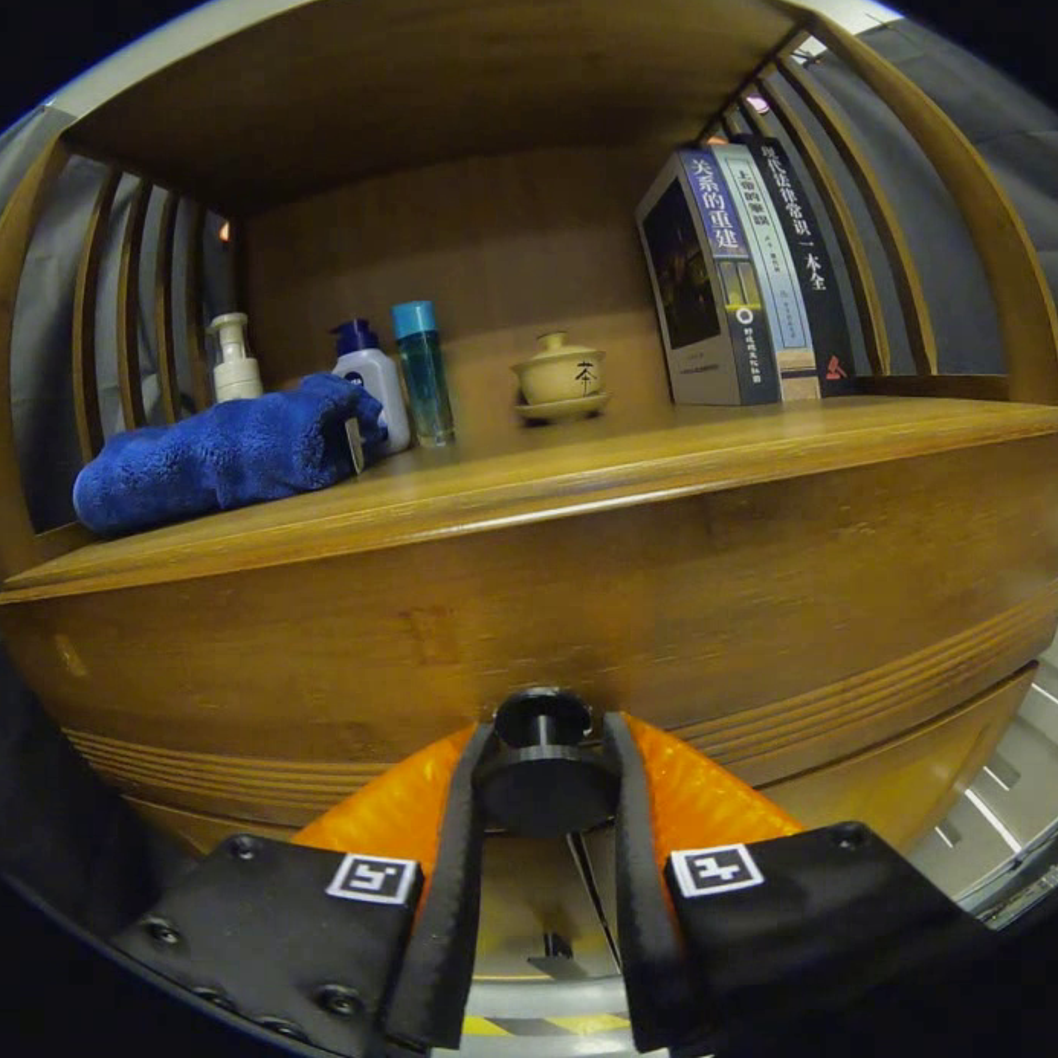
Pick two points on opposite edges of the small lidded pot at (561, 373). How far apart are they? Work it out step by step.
Actual size ≈ 7.6 cm
Opposite edges: (516, 382), (604, 371)
Size in the image = √((604 − 516)² + (382 − 371)²) = 89 px
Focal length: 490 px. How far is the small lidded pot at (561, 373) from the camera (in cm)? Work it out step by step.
Distance = focal length × actual size / size in the image = 490 × 7.6 / 89 = 41.8 cm
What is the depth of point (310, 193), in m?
0.411
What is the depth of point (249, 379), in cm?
39.7
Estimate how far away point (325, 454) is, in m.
0.237
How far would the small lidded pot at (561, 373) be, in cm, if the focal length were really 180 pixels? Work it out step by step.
Distance = focal length × actual size / size in the image = 180 × 7.6 / 89 = 15.4 cm
